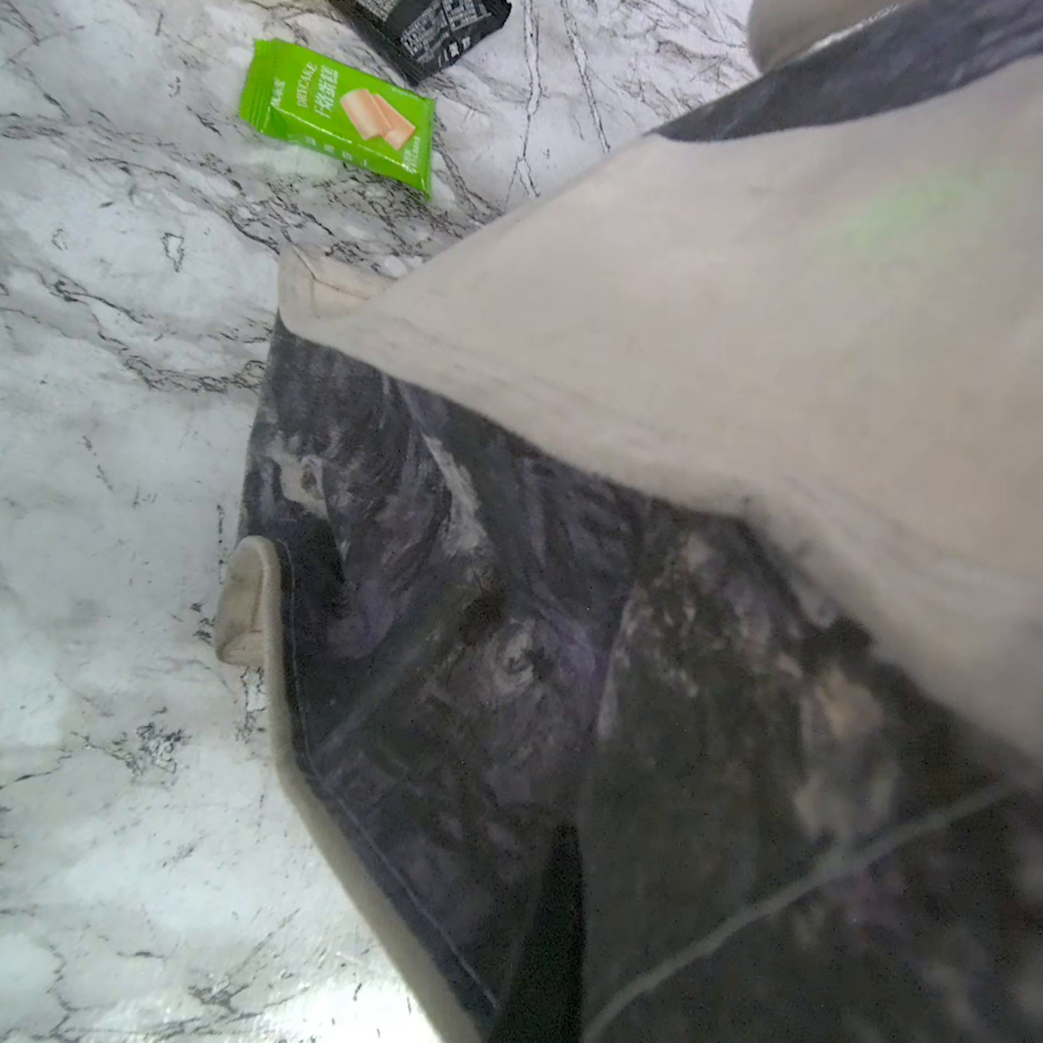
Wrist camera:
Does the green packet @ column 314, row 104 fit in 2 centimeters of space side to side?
No
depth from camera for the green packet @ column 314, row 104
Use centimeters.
26.5 centimeters
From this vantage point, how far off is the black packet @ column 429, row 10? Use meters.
0.292 meters
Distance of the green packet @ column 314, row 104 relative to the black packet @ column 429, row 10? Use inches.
3.1 inches
